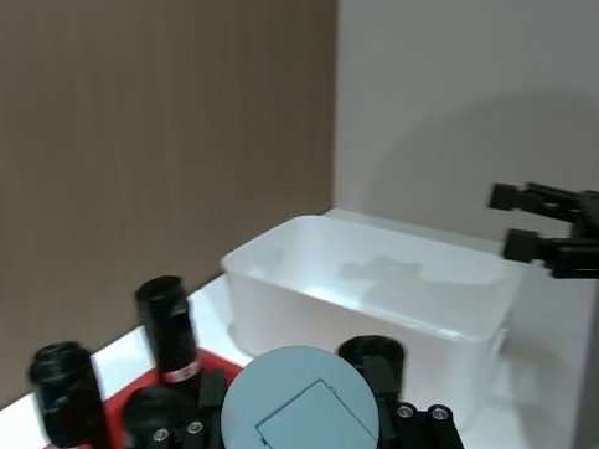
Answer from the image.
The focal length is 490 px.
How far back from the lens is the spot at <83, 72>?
49.6 centimetres
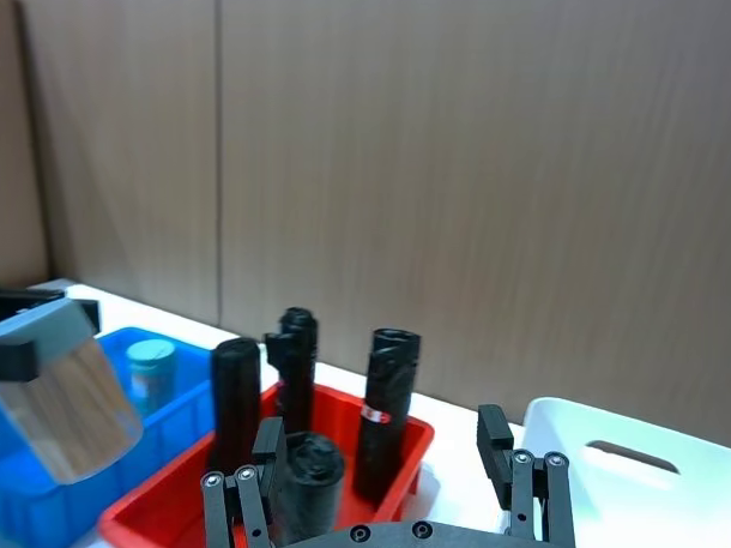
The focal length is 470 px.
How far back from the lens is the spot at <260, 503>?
12.9 centimetres
